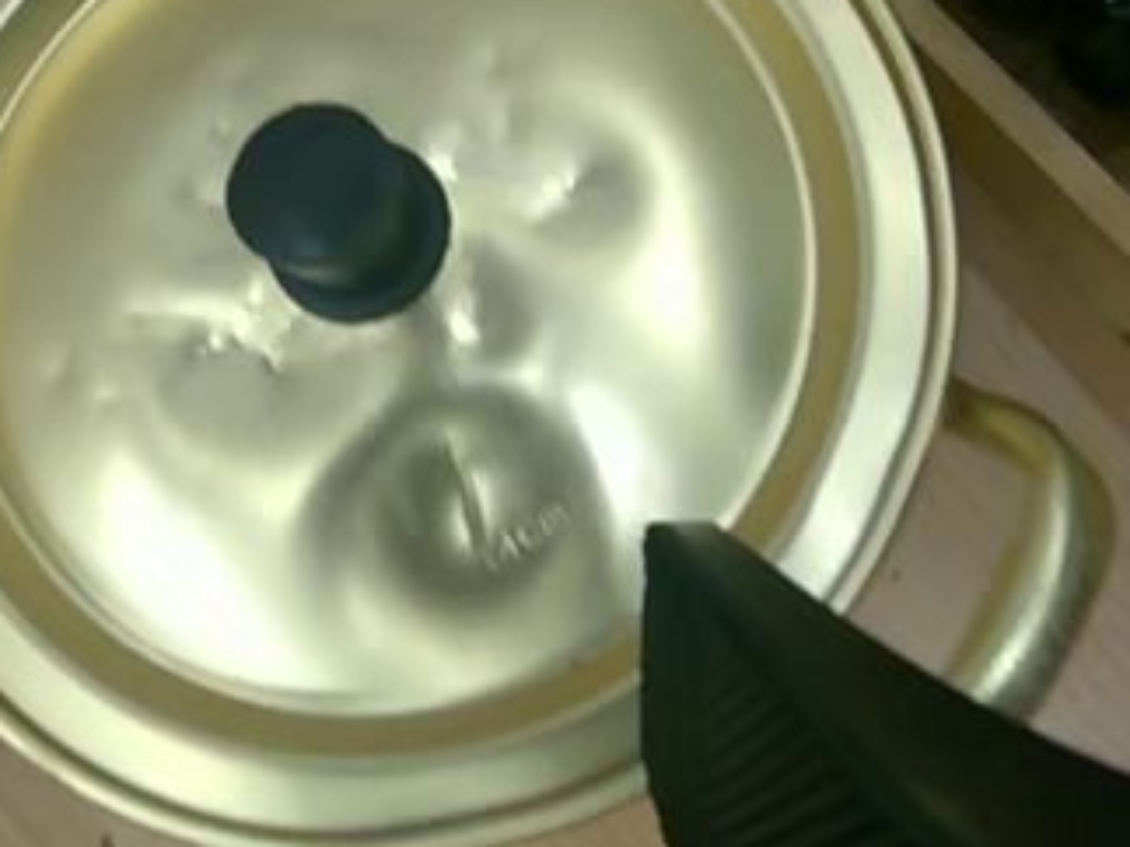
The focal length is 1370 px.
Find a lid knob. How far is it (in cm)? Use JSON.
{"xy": [341, 204], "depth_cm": 17.7}
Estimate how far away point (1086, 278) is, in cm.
24.8
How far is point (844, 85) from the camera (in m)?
0.198
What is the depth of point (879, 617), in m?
0.244
